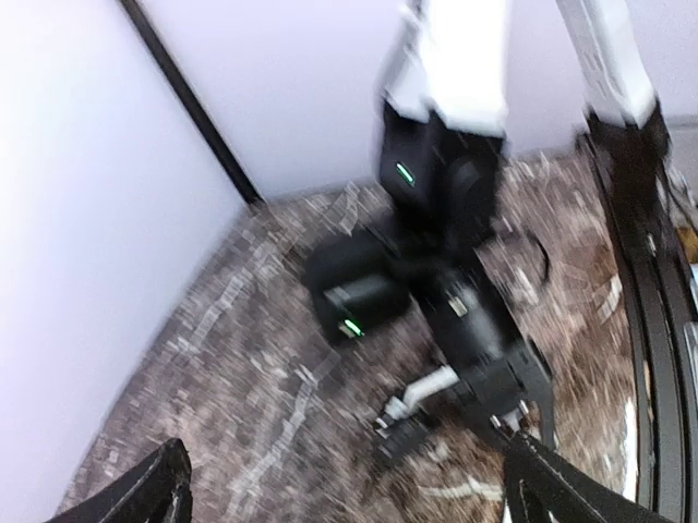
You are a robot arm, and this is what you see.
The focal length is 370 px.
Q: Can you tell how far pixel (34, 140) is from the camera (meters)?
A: Around 0.460 m.
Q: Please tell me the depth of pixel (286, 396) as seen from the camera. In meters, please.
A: Depth: 0.401 m.
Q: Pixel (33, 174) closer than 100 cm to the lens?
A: yes
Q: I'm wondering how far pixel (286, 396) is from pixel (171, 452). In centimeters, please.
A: Looks like 33.2 cm.
